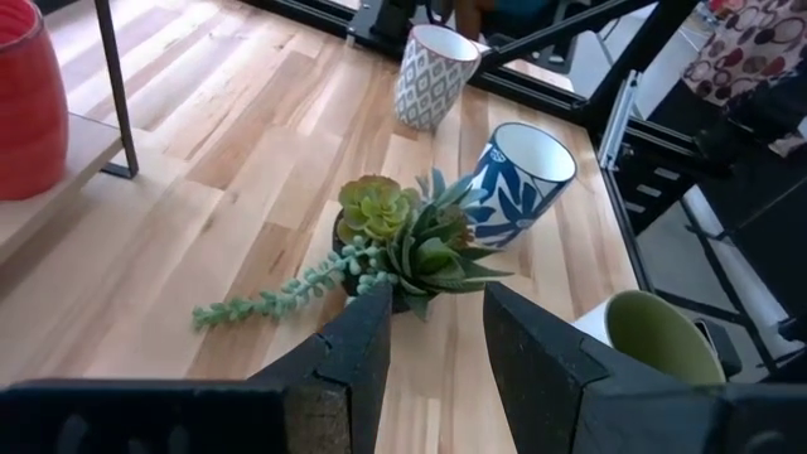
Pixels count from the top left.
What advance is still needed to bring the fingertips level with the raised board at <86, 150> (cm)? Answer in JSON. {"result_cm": 20.1}
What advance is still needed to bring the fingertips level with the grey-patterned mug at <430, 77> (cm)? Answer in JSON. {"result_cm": 40.8}
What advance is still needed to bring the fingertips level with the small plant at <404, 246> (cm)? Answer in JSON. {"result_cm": 15.1}
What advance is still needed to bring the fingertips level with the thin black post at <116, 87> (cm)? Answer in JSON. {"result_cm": 21.0}
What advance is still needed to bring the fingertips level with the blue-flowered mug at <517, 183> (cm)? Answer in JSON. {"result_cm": 25.2}
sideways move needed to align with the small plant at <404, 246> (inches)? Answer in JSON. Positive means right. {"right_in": -0.5}
